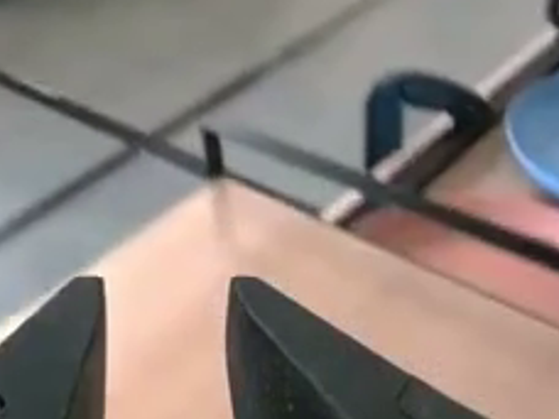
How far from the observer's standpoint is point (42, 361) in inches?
2.97

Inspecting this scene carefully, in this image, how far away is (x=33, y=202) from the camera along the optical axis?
212.2cm

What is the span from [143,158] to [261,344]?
223.3 cm

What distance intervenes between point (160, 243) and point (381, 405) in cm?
29.0

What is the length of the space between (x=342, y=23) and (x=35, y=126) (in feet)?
3.823

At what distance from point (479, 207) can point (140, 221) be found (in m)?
1.524

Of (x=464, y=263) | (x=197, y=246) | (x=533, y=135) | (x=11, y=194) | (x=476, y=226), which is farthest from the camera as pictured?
(x=11, y=194)

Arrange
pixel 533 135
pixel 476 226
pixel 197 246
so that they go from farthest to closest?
pixel 533 135, pixel 197 246, pixel 476 226

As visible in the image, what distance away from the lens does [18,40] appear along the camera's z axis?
3039mm

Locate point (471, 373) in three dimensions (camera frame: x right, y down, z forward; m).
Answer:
(0.064, 0.056, 0.296)

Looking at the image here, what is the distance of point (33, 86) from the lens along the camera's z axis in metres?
2.706

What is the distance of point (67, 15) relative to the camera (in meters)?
3.209

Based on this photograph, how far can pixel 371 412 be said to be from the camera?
0.072 m

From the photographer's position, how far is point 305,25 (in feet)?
9.624

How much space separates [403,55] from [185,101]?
28.68 inches

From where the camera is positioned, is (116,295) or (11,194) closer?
(116,295)

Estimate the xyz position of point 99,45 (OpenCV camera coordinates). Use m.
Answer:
(-0.682, -0.624, 2.936)

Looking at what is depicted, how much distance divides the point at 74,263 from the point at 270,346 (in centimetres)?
189.2

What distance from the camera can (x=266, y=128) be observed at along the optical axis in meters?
2.400

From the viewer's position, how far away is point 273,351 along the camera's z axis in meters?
0.088

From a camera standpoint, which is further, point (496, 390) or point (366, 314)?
point (366, 314)

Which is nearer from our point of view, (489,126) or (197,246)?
(197,246)

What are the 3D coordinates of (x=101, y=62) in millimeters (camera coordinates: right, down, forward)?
(-644, -535, 2814)
